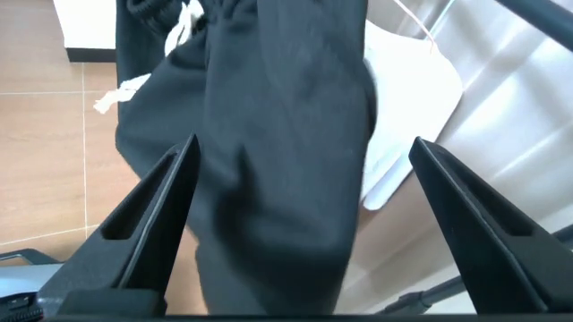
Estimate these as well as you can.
(1) So how much further back is the spot at pixel (22, 54) than the spot at pixel (496, 61), then in mm? Just the number.
Solution: 1020
(2) Guess how far the spot at pixel (430, 248) is from the lens. Measure in mm. Just the number.
Solution: 666
(3) Checking: how far is the spot at pixel (532, 88) from my camera right now in mm? Just the number.
Solution: 421
(4) The spot at pixel (452, 95) and the spot at pixel (370, 244): how much farther off is the second one in mm? Just the number.
Solution: 332
(5) In the actual world, the spot at pixel (22, 54) is how far from the spot at pixel (430, 248) in mm? Just the number.
Solution: 2021
